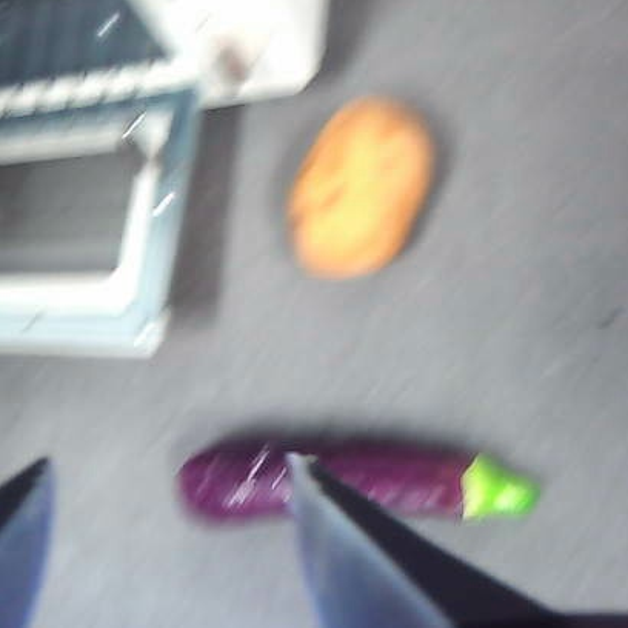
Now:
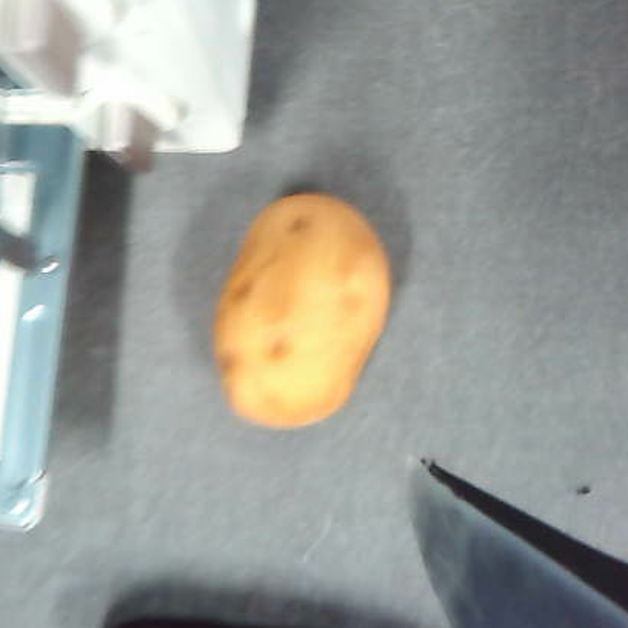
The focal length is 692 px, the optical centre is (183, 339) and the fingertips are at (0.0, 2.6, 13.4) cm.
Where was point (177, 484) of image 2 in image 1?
[269, 347]
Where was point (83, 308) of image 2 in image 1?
[203, 223]
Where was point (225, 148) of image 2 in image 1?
[304, 76]
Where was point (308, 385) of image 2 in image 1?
[364, 243]
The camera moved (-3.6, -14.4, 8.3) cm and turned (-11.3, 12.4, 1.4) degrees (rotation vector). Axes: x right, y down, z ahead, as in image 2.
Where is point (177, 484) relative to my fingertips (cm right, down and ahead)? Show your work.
Match in image 1: (269, 347)
Lens distortion: small
Corrected for the turn = (269, 347) rotated by (11.3, -12.4, -1.4) degrees = (117, 208)
Disparity in y = 208 - 484 = -276 px
Pixels from centre = 208 - 339 = -131 px
Depth = (focal length * move down - pixels from centre * move ahead) / disparity = (692 * (-14.4) - (-131) * 8.3) / (-276) = (-9964.8 - (-1087.3)) / (-276) = -8877.5 / (-276) = 32.2 cm
Right of the camera = (x - centre x) * depth / focal length = (177 - 183) * 32.2 / 692 = -0.3 cm
Down from the camera = (y - centre y) * depth / focal length = (484 - 339) * 32.2 / 692 = 6.7 cm
Offset = (right, down, depth) - fingertips = (-0.3, 6.7, 32.2) - (0.0, 2.6, 13.4) = (-0.3, 4.1, 18.8) cm
Between the fingers? no
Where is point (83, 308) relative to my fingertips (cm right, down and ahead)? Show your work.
Match in image 1: (203, 223)
Lens distortion: small
Corrected for the turn = (203, 223) rotated by (11.3, -12.4, -1.4) degrees = (43, 73)
Disparity in y = 73 - 308 = -235 px
Pixels from centre = 73 - 339 = -266 px
Depth = (focal length * move down - pixels from centre * move ahead) / disparity = (692 * (-14.4) - (-266) * 8.3) / (-235) = (-9964.8 - (-2207.8)) / (-235) = -7757 / (-235) = 33.0 cm
Right of the camera = (x - centre x) * depth / focal length = (83 - 183) * 33.0 / 692 = -4.8 cm
Down from the camera = (y - centre y) * depth / focal length = (308 - 339) * 33.0 / 692 = -1.5 cm
Offset = (right, down, depth) - fingertips = (-4.8, -1.5, 33.0) - (0.0, 2.6, 13.4) = (-4.8, -4.1, 19.6) cm
Between the fingers? no
